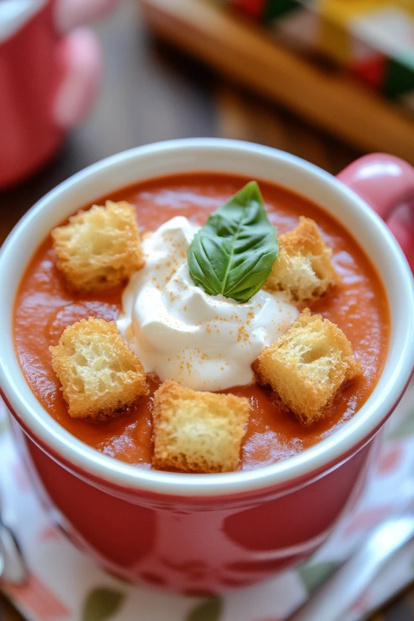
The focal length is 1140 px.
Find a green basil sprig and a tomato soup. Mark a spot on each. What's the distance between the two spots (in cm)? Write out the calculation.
Green basil sprig: at (235, 247), depth ≈ 29.6 cm
Tomato soup: at (265, 414), depth ≈ 27.9 cm
Difference in the image plane ≈ 4.3 cm
Depth difference = 29.6 - 27.9 = 1.7 cm
Total distance = sqrt(difference in the image plane^2 + depth difference^2) = sqrt(4.3^2 + 1.7^2) = 4.6 cm
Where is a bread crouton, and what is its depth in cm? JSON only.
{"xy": [307, 365], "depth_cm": 27.7}
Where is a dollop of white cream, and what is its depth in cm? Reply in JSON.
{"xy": [194, 318], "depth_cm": 28.6}
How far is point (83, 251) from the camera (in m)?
0.30
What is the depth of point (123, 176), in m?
0.33
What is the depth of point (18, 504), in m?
0.33
